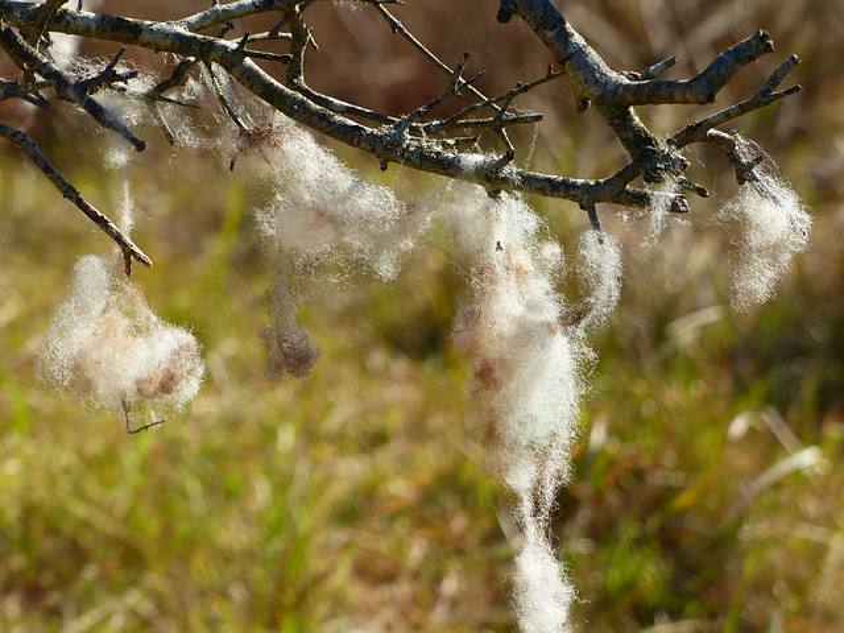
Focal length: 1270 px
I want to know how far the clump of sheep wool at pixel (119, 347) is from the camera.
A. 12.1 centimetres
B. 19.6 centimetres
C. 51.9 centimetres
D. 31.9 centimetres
C
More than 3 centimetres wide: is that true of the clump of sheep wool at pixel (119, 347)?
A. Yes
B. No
A
